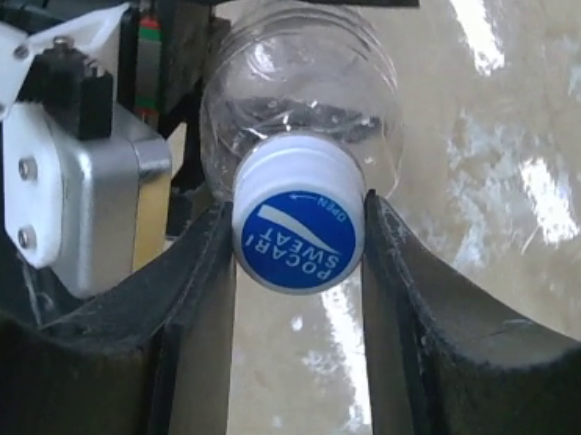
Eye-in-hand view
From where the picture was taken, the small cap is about 12.2 cm away.
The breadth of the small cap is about 2.6 cm.
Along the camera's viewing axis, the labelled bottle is 12.5 cm out.
